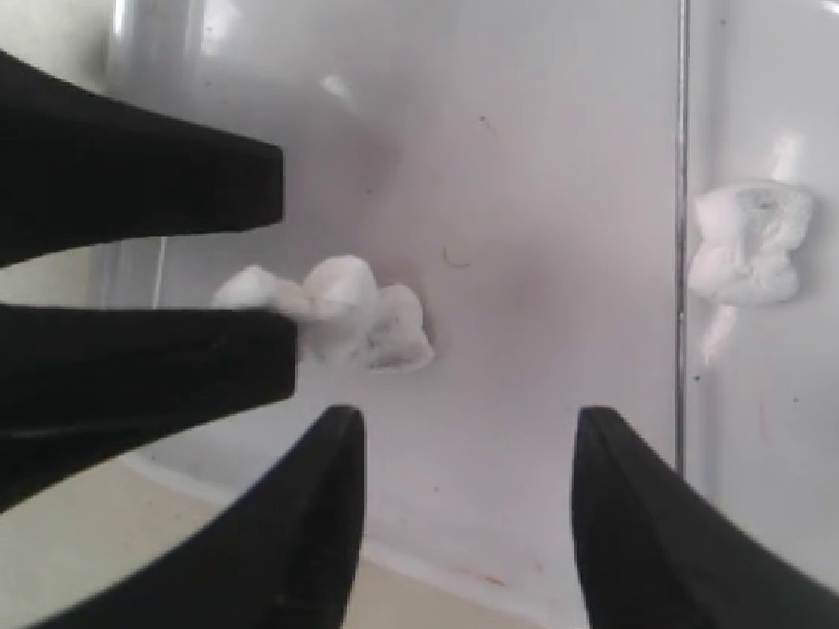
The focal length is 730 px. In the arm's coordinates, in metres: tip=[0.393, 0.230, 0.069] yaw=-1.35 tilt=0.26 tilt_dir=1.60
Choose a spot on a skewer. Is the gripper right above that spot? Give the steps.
Skewer: pixel (684, 161)
Where the gripper would land: (548, 289)
Error right in the picture: about 0.032 m
Error up in the picture: about 0.037 m
Picture right, in the arm's axes = (cos(yaw), sin(yaw)) = (cos(-1.35), sin(-1.35)) = (0.219, -0.976)
Picture up, in the arm's axes = (-sin(yaw), cos(yaw)) = (0.976, 0.219)
Move = error right * picture right + error up * picture up = 0.032 * (0.219, -0.976) + 0.037 * (0.976, 0.219) = (0.043, -0.023) m
Target = tip + move = (0.393, 0.230) + (0.043, -0.023) = (0.436, 0.207) m
Distance to move = sqrt(0.043^2 + (-0.023)^2) = 0.049 m
Lined up (within 0.02 m)? 0.049 >= 0.02, so no
